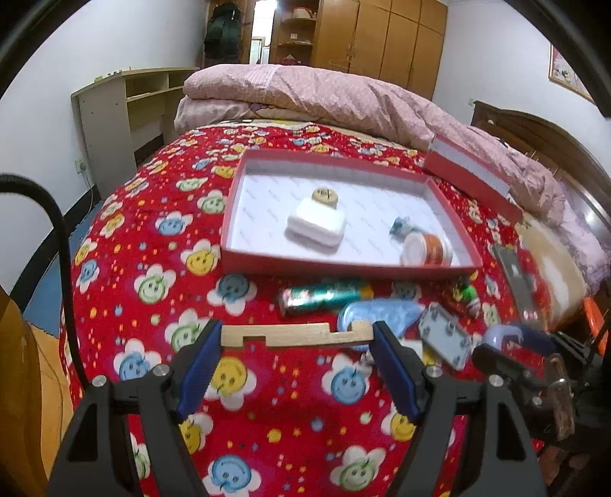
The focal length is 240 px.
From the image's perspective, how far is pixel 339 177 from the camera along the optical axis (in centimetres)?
30.9

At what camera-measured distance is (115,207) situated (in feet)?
0.78

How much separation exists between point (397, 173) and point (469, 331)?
238 millimetres

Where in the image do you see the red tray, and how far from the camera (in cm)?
(344, 264), 18.2 cm

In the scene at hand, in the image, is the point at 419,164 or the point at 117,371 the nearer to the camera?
the point at 117,371

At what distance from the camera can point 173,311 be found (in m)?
0.17

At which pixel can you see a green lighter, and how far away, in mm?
(325,297), 186 mm

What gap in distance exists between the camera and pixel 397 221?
0.800ft

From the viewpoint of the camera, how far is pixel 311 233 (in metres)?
0.22

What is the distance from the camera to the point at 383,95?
0.63 m

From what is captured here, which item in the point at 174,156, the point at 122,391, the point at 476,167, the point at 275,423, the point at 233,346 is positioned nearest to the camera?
the point at 122,391

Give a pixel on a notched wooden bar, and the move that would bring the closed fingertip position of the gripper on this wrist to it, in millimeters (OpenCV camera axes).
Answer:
[294, 335], offset (0, 1, -21)

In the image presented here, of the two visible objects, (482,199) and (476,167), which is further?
(476,167)

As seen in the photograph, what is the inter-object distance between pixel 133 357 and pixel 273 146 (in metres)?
0.40

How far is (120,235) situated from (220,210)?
11.9cm

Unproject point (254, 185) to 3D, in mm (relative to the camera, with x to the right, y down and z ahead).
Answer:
(-50, -94, 276)

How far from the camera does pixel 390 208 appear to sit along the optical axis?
11.29 inches

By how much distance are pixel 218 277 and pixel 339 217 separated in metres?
0.13

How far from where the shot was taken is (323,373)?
15.8cm

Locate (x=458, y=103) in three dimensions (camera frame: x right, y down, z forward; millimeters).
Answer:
(1865, -1802, 1725)
